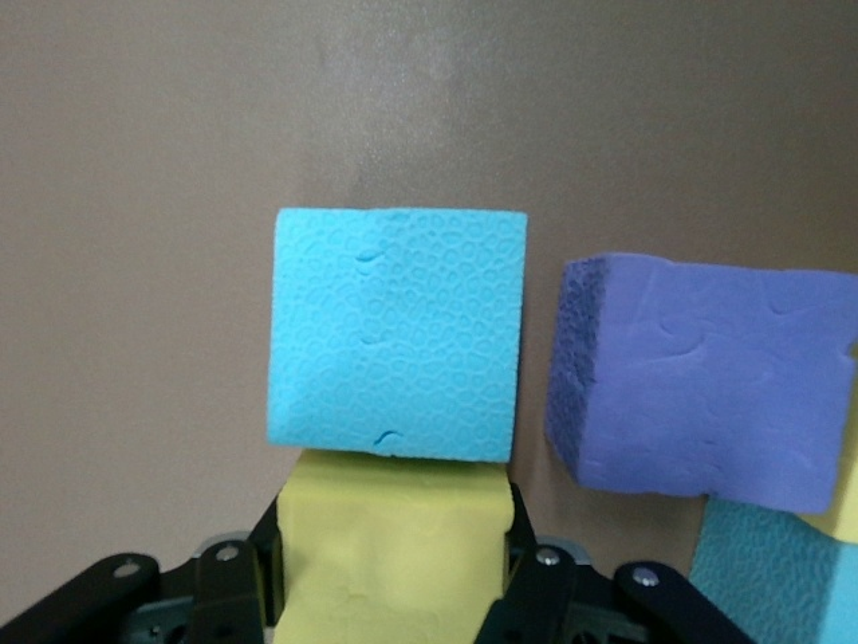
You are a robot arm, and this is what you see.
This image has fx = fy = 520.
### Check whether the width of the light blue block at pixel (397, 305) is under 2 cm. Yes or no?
no

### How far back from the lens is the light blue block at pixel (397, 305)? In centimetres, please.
12.2 cm

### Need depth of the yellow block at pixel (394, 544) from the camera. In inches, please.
5.1 in

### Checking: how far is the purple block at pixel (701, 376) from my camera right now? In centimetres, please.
12.2 cm

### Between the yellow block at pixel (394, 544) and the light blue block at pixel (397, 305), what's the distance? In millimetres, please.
59 mm

